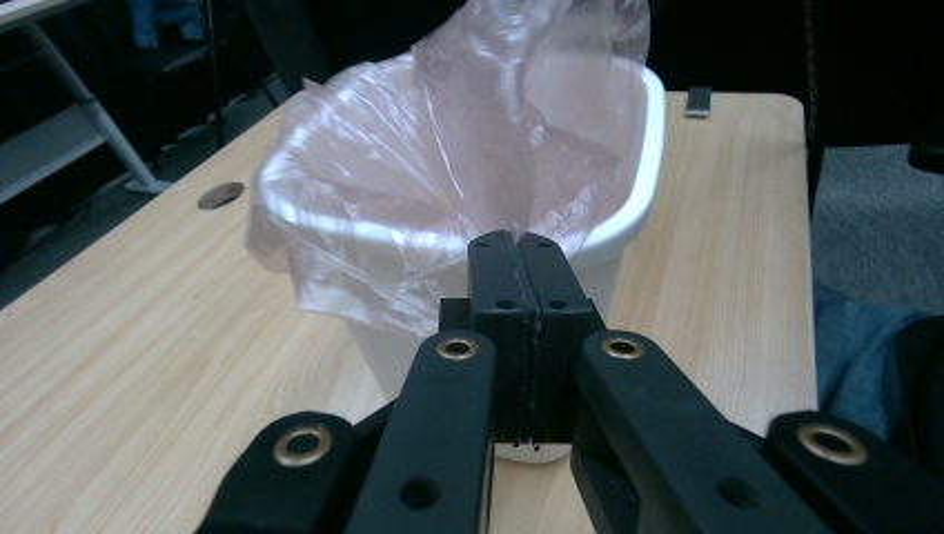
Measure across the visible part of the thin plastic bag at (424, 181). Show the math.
Real size ~ 15.7 cm
Opposite edges: (265, 264), (626, 76)
Size in pixels = sqrt((626 - 265)**2 + (264 - 76)**2) = 407 px
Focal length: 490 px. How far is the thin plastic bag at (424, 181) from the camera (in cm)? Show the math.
Distance = focal length * real size / size in pixels = 490 * 15.7 / 407 = 18.9 cm
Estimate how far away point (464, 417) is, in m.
0.060
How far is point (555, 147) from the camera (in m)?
0.166
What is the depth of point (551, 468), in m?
0.237
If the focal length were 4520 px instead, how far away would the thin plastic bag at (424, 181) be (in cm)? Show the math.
Distance = focal length * real size / size in pixels = 4520 * 15.7 / 407 = 174.4 cm
